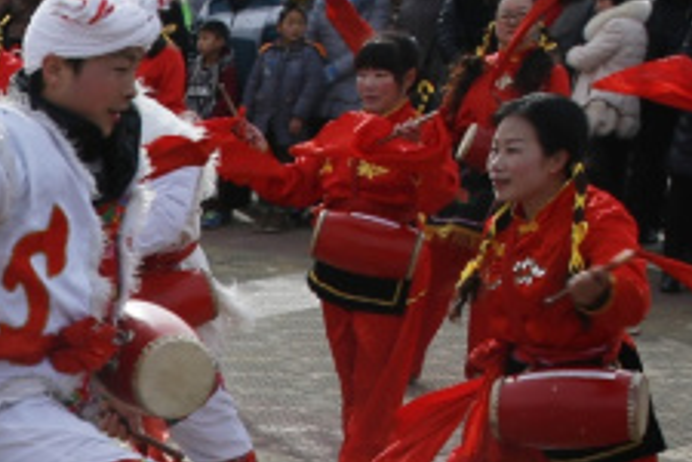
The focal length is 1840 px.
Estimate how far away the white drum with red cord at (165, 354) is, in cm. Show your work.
Endpoints: (115, 349), (218, 386)
True size ≈ 23.3 cm
Size in the image = √((218 − 115)² + (386 − 349)²) = 109 px
Depth = focal length × true size / size in the image = 1840 × 23.3 / 109 = 393.3 cm
